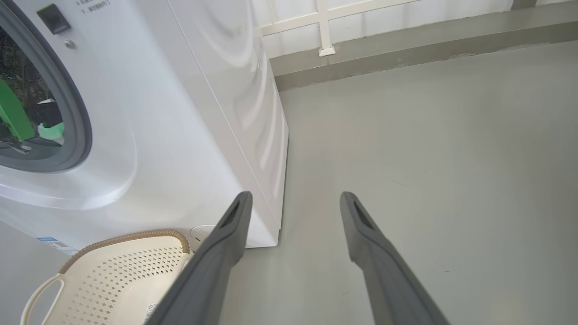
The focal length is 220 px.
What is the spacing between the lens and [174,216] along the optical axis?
1.307 ft

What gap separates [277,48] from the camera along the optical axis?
1110 mm

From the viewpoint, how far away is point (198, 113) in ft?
0.806

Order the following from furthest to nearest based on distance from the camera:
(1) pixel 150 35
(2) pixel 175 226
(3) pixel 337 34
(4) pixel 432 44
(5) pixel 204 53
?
(3) pixel 337 34 → (4) pixel 432 44 → (2) pixel 175 226 → (5) pixel 204 53 → (1) pixel 150 35

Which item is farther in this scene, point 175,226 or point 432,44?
point 432,44

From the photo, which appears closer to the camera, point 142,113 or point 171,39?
point 171,39

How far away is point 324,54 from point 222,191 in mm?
948

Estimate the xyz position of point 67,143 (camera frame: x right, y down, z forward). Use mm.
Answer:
(-310, -52, 303)

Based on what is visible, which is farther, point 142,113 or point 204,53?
point 204,53

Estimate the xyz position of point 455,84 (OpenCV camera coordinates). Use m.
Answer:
(0.587, -0.335, 0.755)

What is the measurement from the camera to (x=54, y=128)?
356 millimetres

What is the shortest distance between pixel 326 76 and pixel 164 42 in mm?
894

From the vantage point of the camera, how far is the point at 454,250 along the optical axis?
40.9 centimetres

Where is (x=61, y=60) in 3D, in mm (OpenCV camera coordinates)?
(-237, -127, 221)

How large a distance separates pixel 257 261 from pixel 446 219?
40.8cm

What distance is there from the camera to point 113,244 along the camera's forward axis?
442 mm

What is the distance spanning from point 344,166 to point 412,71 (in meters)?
0.594

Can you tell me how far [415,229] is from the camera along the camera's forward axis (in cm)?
45.3

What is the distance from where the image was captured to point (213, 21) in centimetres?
30.3

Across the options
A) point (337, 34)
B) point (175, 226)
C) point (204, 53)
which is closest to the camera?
point (204, 53)

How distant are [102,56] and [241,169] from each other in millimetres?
200

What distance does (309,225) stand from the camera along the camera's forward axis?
1.707 feet

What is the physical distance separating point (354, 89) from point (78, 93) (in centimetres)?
86.9
